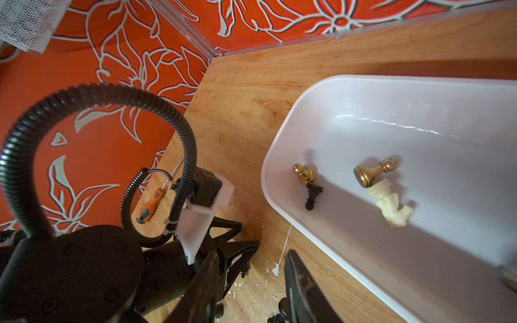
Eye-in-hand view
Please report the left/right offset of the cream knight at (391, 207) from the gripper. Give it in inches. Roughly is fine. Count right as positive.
5
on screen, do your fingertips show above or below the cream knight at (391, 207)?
below
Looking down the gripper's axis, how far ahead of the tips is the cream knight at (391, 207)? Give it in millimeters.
78
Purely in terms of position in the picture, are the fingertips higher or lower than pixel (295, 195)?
lower
